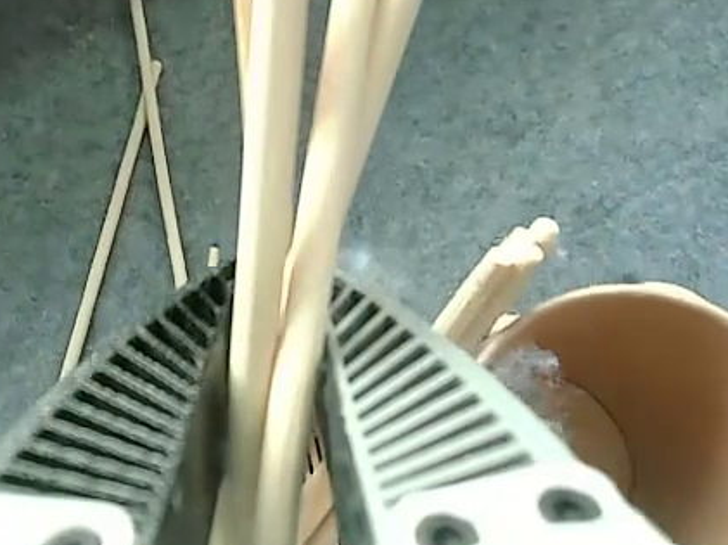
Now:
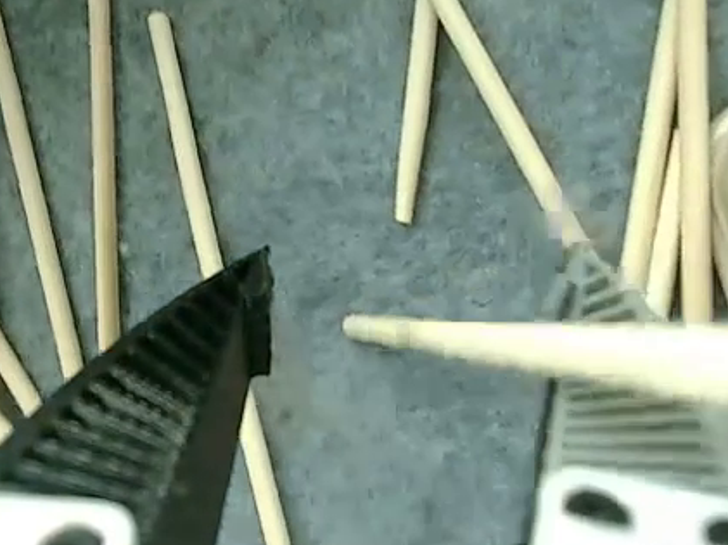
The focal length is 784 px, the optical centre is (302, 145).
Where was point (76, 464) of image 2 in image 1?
on the gripper
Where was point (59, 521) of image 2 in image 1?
on the gripper
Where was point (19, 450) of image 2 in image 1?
on the gripper
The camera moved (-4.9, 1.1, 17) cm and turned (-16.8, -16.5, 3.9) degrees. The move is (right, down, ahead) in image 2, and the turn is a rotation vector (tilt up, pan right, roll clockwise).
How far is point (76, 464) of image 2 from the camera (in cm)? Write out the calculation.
In image 1: it moves with the camera, so can't triangulate
Estimated depth: about 8.6 cm
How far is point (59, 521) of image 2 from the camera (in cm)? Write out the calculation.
In image 1: it moves with the camera, so can't triangulate
Estimated depth: about 7.3 cm
